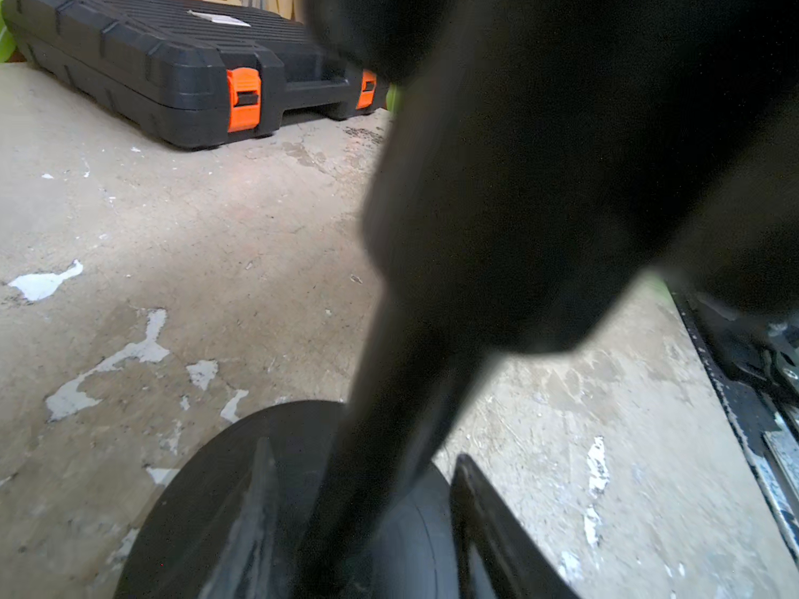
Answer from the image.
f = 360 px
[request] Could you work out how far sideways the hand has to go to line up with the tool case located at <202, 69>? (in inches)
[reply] 5.3 left
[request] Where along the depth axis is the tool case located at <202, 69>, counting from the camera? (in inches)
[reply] 11.5
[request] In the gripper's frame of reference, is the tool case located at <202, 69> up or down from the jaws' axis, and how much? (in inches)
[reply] 3.7 up
